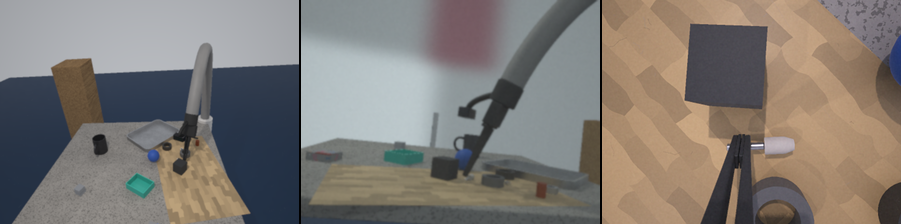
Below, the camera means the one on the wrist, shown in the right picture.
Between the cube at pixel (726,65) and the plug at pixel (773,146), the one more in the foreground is the cube.
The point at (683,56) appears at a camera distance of 141 millimetres.
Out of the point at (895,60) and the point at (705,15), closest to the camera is the point at (895,60).
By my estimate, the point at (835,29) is 135 millimetres from the camera.
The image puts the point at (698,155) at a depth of 138 millimetres.
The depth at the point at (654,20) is 144 millimetres.
